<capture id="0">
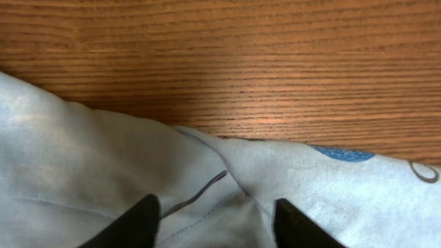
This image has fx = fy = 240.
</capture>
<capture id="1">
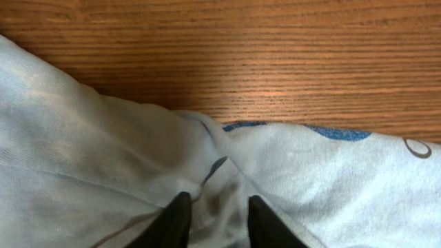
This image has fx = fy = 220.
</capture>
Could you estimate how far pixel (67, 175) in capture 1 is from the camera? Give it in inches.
4.5 inches
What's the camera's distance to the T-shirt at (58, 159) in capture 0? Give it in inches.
4.3 inches
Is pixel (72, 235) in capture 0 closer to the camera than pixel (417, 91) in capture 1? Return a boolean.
true
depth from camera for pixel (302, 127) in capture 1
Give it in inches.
4.9 inches
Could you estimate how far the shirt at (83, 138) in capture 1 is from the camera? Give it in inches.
4.4 inches
